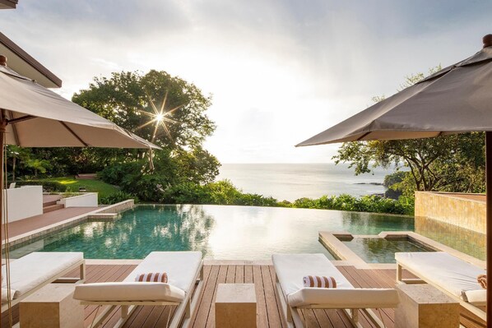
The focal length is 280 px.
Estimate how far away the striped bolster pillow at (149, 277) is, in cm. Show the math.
Edge pixels: (135, 278), (168, 277)
Physical size ~ 33.8 cm
Apparent size = sqrt((168 - 135)**2 + (278 - 277)**2) = 33 px
Depth = focal length * physical size / apparent size = 280 * 33.8 / 33 = 286.8 cm
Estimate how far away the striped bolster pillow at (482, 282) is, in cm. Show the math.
Edge pixels: (483, 274), (483, 288)
Physical size ~ 14.9 cm
Apparent size = 288 - 274 = 14 px
Depth = focal length * physical size / apparent size = 280 * 14.9 / 14 = 298.0 cm
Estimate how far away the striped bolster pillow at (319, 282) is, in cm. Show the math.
Edge pixels: (302, 281), (336, 282)
Physical size ~ 34.8 cm
Apparent size = sqrt((336 - 302)**2 + (282 - 281)**2) = 34 px
Depth = focal length * physical size / apparent size = 280 * 34.8 / 34 = 286.6 cm
